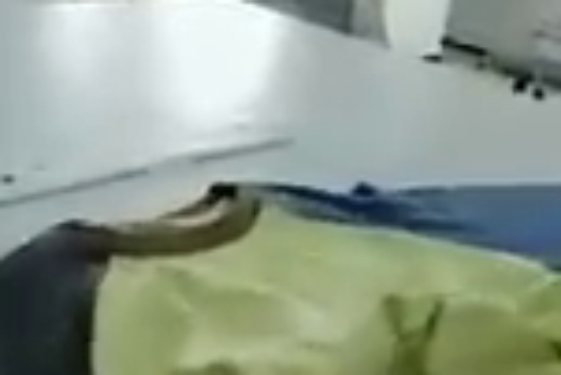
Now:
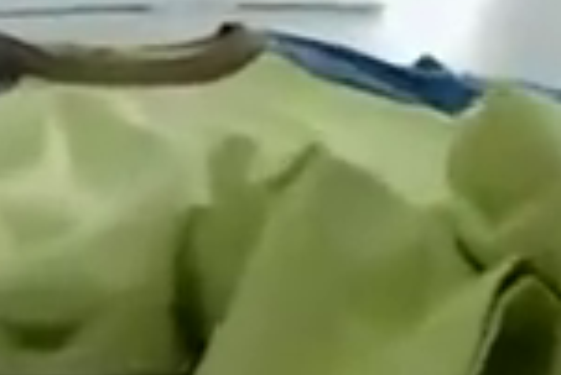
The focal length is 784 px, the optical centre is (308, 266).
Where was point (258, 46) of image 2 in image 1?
[255, 200]
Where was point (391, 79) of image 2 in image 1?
[350, 209]
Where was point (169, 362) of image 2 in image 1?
out of view
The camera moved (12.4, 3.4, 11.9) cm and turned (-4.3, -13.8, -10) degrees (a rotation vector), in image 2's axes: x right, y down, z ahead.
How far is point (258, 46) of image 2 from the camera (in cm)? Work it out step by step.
Match in image 1: (255, 200)
Lens distortion: too large to triangulate
Estimated depth ≈ 37.4 cm
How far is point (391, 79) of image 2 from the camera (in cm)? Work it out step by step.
Match in image 1: (350, 209)
Lens distortion: small
Corrected for the turn = (350, 209) rotated by (4.3, 13.8, 10) degrees = (561, 171)
Parallax in x = 561 - 391 = 170 px
Pixels from centre = 561 - 308 = 253 px
Depth = (focal length * move right - pixels from centre * move ahead) / parallax = (784 * 12.4 - 253 * 11.9) / 170 = (9721.6 - 3010.7) / 170 = 6710.9 / 170 = 39.5 cm
